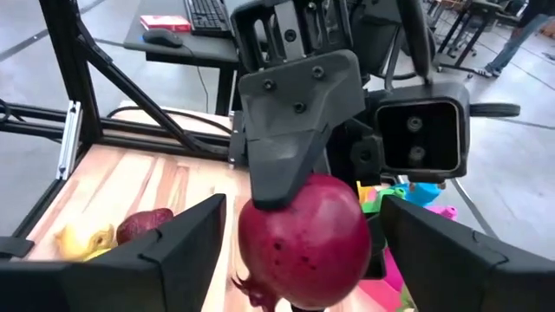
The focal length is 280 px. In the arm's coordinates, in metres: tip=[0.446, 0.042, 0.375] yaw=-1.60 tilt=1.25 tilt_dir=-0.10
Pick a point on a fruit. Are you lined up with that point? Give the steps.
Fruit: at (305, 241)
Where the gripper would land if it went straight down: (305, 205)
Offset right in the picture ≈ -0.002 m
Offset up in the picture ≈ -0.018 m
Picture right, in the arm's axes = (cos(yaw), sin(yaw)) = (cos(-1.60), sin(-1.60)) = (-0.029, -1.000)
Picture up, in the arm's axes = (-sin(yaw), cos(yaw)) = (1.000, -0.029)
Move = offset right × picture right + offset up × picture up = -0.002 × (-0.029, -1.000) + (-0.018) × (1.000, -0.029) = (-0.018, 0.003) m
Goal = tip + move = (0.446, 0.042) + (-0.018, 0.003) = (0.428, 0.045) m
Length of the move = √((-0.018)² + 0.003²) = 0.018 m
Lined up (within 0.02 m)? 0.018 < 0.02, so yes
